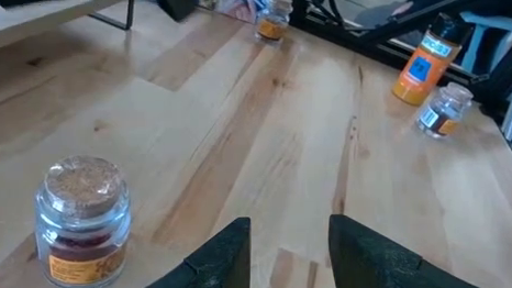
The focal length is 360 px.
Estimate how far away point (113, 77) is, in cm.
32.2
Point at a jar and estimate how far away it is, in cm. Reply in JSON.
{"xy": [81, 199], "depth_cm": 14.3}
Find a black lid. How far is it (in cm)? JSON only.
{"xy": [451, 29], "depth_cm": 43.5}
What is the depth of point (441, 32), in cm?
43.7
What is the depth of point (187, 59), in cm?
39.0
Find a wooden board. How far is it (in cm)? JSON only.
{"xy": [259, 132], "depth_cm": 32.7}
